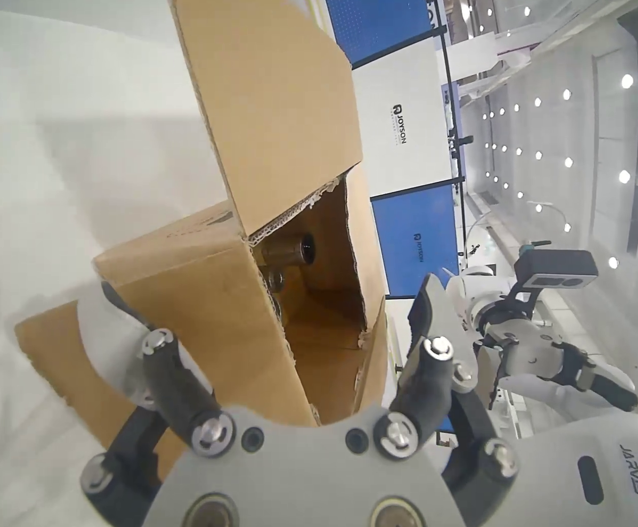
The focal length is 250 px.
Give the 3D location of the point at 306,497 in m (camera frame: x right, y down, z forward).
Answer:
(-0.002, 0.047, 0.046)

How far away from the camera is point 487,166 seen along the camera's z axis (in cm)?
617.3

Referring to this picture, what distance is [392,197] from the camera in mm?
2968

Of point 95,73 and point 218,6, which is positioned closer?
point 218,6

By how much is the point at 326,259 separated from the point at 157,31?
1.206 feet

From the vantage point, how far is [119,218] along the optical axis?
19.5cm

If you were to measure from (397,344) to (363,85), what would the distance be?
3.427 meters

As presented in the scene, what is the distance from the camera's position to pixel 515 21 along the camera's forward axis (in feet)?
14.156

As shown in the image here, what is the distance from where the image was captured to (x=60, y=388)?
143mm

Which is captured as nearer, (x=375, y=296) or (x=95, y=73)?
(x=95, y=73)

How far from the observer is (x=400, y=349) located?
12.569 feet

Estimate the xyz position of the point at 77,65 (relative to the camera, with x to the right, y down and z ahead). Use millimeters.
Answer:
(-196, -163, 170)

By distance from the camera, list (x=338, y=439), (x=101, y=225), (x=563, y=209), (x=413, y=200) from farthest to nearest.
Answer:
(x=563, y=209)
(x=413, y=200)
(x=101, y=225)
(x=338, y=439)

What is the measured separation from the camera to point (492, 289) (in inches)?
14.71

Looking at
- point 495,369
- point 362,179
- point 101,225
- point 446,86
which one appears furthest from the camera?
point 446,86

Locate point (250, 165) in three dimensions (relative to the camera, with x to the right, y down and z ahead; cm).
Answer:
(-3.1, -4.4, 10.9)

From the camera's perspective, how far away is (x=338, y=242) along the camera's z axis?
0.405 metres

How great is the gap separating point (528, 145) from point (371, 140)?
17.243 ft

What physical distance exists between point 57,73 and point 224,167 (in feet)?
0.682

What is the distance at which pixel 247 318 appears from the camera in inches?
4.96

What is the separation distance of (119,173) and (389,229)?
3.165 metres

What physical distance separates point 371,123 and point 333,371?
2.933 m

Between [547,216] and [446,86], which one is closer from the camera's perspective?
[446,86]
